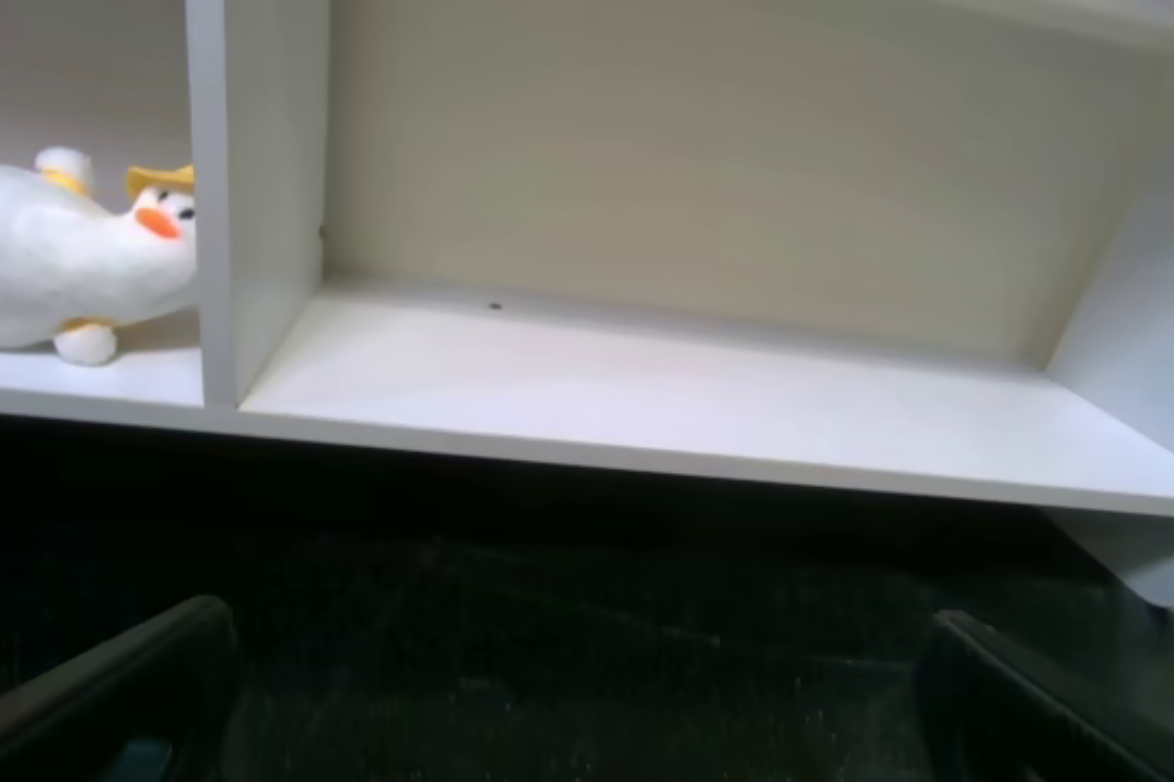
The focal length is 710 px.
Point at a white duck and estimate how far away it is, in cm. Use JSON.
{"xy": [38, 270], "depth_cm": 29.2}
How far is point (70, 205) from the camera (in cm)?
30.2
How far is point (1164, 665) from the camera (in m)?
0.395
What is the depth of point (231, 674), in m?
0.096
